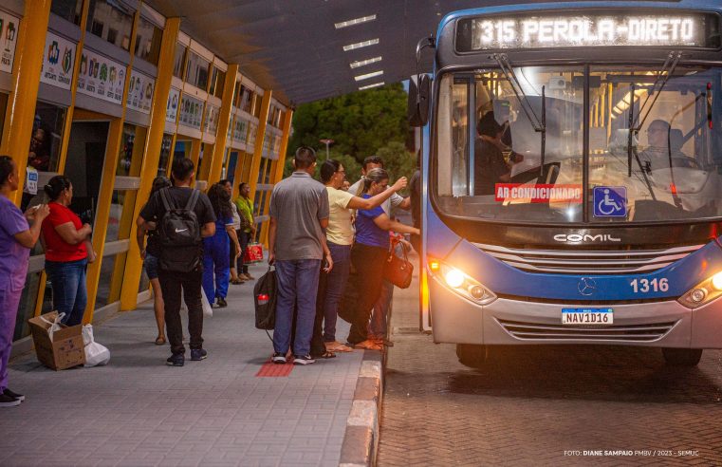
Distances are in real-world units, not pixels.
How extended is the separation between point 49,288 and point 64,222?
2.40 meters

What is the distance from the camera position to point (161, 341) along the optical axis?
10945 mm

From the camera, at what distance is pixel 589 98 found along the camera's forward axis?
8805 millimetres

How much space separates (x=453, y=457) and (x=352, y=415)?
757 millimetres

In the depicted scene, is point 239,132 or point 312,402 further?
point 239,132

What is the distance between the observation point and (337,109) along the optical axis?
70.4 metres

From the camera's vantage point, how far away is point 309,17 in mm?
16844

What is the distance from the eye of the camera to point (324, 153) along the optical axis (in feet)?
202

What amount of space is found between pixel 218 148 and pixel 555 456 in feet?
45.3

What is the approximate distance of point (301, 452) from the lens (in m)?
6.08

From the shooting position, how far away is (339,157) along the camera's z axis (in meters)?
58.2

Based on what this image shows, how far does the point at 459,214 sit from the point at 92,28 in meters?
4.89

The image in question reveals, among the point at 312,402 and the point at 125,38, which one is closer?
the point at 312,402

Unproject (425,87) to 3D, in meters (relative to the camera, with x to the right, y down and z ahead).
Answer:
(0.56, -1.27, 9.16)

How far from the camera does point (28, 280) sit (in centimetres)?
1029

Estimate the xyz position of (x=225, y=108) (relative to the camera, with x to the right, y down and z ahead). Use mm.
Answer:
(-2560, -2354, 19844)

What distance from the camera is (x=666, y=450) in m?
6.87

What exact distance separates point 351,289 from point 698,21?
419 centimetres

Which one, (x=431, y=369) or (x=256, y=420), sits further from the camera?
(x=431, y=369)

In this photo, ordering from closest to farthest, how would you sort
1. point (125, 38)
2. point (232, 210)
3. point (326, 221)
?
point (326, 221) → point (125, 38) → point (232, 210)

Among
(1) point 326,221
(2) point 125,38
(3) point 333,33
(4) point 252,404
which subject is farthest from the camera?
(3) point 333,33

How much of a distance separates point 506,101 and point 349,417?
330cm

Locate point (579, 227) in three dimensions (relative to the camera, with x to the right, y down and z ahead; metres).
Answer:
(1.77, -0.05, 8.55)
